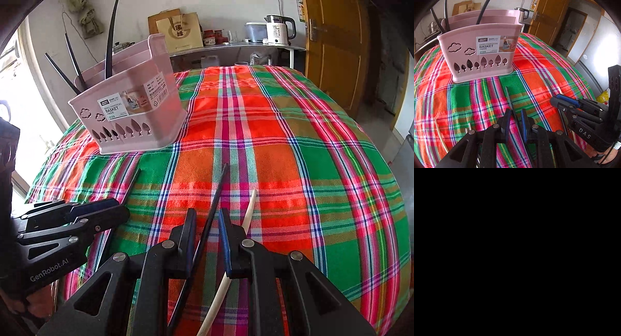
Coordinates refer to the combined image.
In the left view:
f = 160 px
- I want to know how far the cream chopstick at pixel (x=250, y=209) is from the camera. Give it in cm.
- ~12.5 centimeters
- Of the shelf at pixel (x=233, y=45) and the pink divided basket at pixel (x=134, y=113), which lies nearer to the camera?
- The pink divided basket
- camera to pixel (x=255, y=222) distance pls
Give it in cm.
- ~11.9 centimeters
